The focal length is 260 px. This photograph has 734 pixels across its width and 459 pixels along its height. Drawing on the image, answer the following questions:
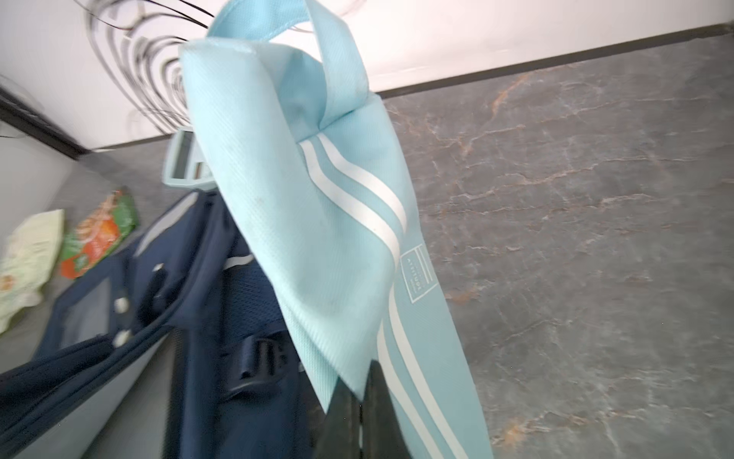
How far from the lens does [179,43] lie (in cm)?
40.5

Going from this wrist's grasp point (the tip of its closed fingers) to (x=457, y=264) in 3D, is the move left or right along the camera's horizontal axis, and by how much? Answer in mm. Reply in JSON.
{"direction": "right", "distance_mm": 100}

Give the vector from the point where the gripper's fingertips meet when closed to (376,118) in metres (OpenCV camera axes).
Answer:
(0.010, -0.101, 0.032)

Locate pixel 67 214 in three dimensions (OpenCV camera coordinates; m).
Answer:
(-0.588, -0.025, 0.514)

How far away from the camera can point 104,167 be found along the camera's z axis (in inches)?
21.54

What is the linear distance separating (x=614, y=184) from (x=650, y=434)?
0.626ft

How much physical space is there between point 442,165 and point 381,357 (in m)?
0.256

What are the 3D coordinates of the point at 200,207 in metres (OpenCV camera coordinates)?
(-0.171, -0.020, 0.275)

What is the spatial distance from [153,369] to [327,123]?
0.586ft

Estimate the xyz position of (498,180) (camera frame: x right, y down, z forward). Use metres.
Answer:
(0.153, -0.049, 0.282)

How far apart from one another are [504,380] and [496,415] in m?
0.025

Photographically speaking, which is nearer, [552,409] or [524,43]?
[552,409]

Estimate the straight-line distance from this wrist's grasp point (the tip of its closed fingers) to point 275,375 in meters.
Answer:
0.109

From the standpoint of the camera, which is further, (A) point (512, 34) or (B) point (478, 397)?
(A) point (512, 34)

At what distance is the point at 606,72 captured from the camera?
296 mm

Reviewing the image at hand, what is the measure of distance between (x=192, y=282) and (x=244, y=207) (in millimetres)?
167

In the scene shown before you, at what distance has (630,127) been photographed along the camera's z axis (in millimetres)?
264

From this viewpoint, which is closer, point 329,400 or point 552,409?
point 329,400

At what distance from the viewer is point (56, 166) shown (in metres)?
0.607

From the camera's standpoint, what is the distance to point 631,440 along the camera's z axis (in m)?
0.177

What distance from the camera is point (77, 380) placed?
0.457 feet

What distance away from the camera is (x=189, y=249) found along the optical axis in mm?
241

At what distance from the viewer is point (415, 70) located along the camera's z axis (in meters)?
0.386

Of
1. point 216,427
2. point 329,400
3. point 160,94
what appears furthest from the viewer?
point 160,94

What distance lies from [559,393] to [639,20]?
404mm

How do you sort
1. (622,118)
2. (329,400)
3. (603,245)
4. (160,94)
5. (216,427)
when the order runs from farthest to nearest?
(160,94) → (622,118) → (603,245) → (216,427) → (329,400)

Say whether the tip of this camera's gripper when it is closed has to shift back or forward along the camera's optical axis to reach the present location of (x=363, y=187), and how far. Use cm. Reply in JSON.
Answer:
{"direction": "forward", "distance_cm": 1.9}
